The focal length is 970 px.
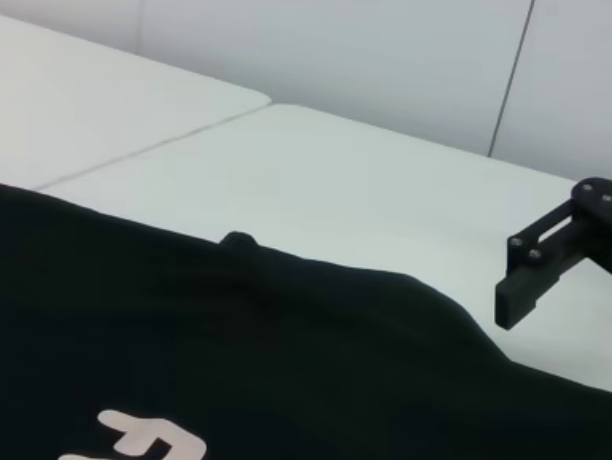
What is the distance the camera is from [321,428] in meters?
0.397

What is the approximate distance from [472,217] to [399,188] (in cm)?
6.1

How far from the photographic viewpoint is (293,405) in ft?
1.345

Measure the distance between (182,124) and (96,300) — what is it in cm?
33.4

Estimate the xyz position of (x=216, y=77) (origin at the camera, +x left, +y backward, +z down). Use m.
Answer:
(0.087, -0.958, -0.150)

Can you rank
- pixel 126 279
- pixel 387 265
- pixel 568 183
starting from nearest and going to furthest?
pixel 126 279, pixel 387 265, pixel 568 183

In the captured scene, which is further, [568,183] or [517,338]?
[568,183]

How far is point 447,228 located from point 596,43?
0.267m

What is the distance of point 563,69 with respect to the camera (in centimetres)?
85.1

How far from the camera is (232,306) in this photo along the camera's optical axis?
478 millimetres

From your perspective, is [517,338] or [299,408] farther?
[517,338]

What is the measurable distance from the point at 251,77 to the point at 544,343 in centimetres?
50.4

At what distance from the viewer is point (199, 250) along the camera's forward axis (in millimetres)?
526

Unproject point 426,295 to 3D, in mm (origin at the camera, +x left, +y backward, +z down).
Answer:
(-63, -510, 34)

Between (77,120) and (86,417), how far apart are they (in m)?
0.405

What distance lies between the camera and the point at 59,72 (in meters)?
0.846

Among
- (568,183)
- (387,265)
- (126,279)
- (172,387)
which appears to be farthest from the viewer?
(568,183)

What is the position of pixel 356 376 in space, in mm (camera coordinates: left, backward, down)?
(-23, -440, 67)

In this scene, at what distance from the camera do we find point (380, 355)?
45.6 cm

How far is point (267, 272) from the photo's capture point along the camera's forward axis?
1.672 ft

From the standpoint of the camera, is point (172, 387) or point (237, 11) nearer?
point (172, 387)

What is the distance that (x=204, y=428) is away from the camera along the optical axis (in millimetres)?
382

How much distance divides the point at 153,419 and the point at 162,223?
218 millimetres
